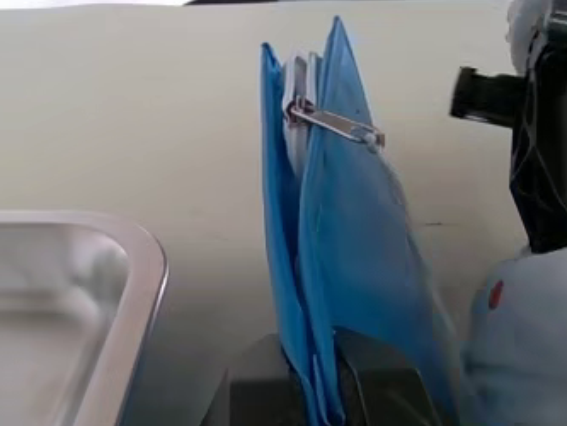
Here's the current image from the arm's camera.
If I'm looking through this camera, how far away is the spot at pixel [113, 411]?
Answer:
15.3 cm.
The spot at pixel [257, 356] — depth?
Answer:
7.9 cm.
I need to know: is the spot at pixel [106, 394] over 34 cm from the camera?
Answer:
No.
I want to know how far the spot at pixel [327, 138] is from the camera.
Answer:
11.8 cm.
